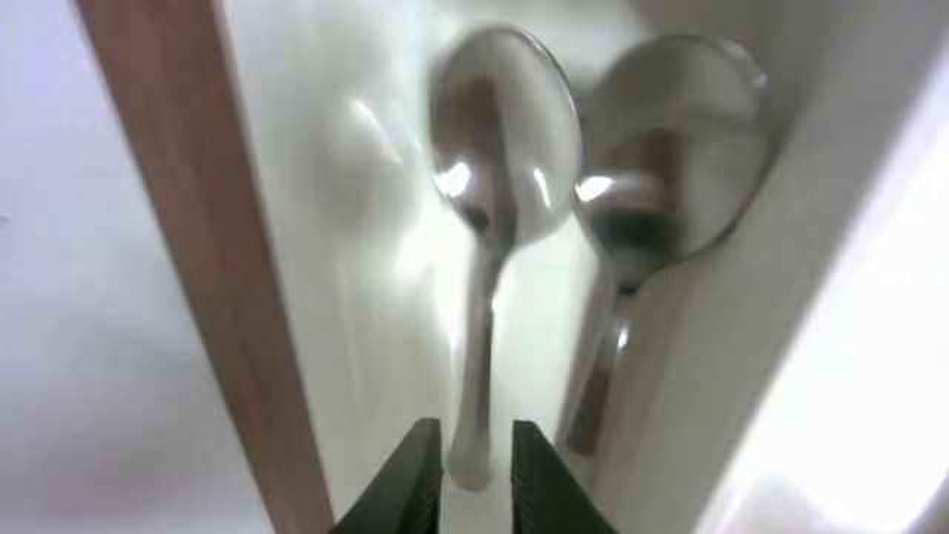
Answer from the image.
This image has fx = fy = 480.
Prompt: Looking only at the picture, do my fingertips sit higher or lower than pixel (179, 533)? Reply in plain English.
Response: In the picture, the fingertips appear higher than pixel (179, 533).

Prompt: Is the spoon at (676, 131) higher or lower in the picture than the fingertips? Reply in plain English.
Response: In the picture, the spoon at (676, 131) appears higher than the fingertips.

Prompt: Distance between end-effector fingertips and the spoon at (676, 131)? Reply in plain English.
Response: Right now, the spoon at (676, 131) is 0.084 m from the gripper tips.

